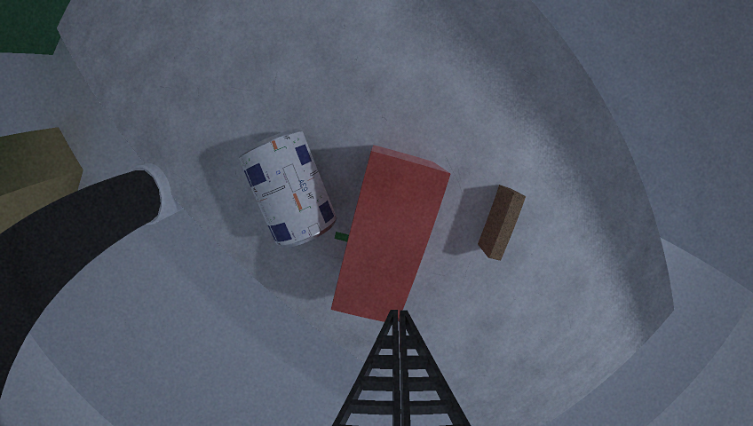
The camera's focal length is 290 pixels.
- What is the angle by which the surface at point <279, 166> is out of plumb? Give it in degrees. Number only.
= 69
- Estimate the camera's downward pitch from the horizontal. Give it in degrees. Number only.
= 73
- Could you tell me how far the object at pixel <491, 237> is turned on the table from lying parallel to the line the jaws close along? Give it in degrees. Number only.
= 77
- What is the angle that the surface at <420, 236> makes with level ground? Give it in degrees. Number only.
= 0
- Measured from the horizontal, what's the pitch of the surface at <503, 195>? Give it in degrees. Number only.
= 90
